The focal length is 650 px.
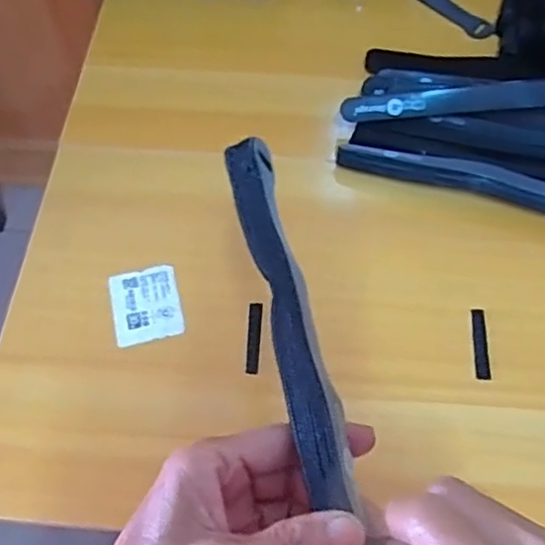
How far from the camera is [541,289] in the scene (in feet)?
1.626

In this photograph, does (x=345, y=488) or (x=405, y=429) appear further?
(x=405, y=429)

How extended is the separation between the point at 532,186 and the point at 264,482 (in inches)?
13.54

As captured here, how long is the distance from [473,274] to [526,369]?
0.080m

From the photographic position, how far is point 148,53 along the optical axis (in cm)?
64.3

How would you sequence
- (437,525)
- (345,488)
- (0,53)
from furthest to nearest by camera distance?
(0,53), (345,488), (437,525)

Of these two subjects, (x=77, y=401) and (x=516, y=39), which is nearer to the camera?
(x=77, y=401)

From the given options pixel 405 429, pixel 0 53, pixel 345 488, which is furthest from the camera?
pixel 0 53

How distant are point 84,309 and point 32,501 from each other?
0.133m

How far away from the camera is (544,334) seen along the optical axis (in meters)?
0.480

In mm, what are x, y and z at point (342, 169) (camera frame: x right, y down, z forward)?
(59, -87, 552)

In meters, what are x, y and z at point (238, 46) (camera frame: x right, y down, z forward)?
(-0.035, -0.232, 0.664)

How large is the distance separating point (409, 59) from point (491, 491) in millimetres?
386

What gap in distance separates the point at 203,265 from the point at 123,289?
0.206ft

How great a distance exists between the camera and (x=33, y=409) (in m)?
0.448

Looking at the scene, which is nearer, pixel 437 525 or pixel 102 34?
pixel 437 525

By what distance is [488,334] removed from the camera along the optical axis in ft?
1.572

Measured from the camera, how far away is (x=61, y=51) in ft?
2.827

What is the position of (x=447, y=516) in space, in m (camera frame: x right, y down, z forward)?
(0.060, 0.084, 0.230)

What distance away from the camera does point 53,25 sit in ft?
2.720

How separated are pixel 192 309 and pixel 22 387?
129 mm

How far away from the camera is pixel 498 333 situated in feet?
1.576

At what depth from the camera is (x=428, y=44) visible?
628 millimetres
